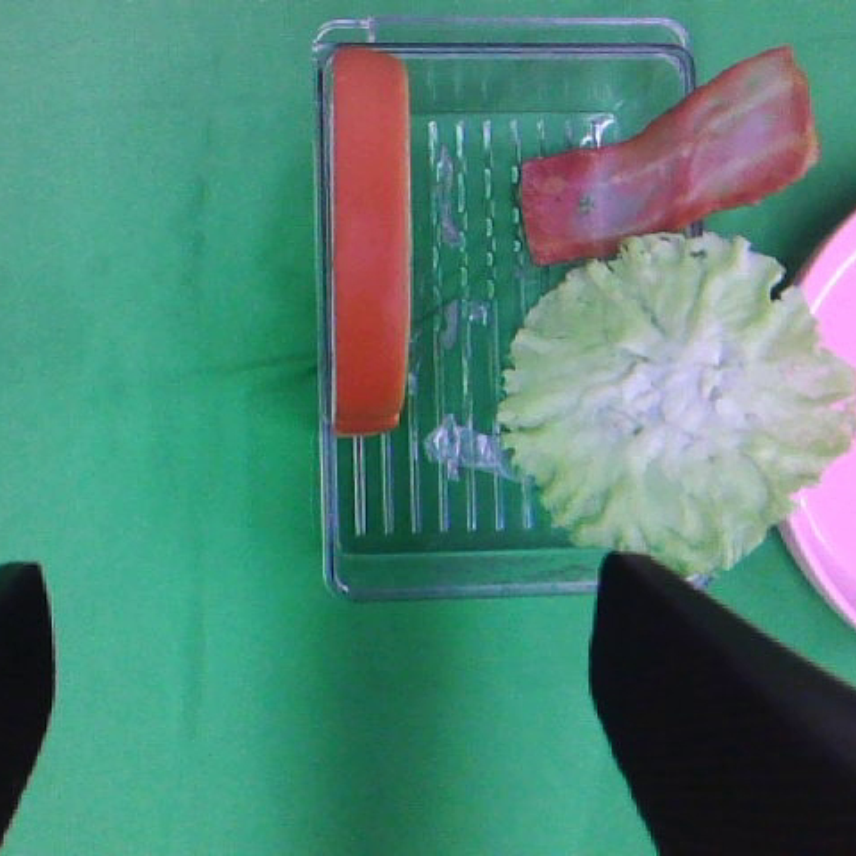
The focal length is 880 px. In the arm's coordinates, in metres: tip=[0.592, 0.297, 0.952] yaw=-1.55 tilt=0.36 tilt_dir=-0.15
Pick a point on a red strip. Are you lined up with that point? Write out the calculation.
Red strip: at (371, 234)
Where the gripper would land: (271, 465)
Error right in the image ≈ 0.021 m
Error up in the image ≈ 0.071 m
Image right, in the arm's axes = (cos(yaw), sin(yaw)) = (cos(-1.55), sin(-1.55)) = (0.021, -1.000)
Image up, in the arm's axes = (-sin(yaw), cos(yaw)) = (1.000, 0.021)
Move = error right × image right + error up × image up = 0.021 × (0.021, -1.000) + 0.071 × (1.000, 0.021) = (0.071, -0.020) m
New position = tip + move = (0.592, 0.297) + (0.071, -0.020) = (0.663, 0.277) m
Distance to move = √(0.071² + (-0.020)²) = 0.074 m
Lined up (within 0.02 m)? 0.074 ≥ 0.02, so no
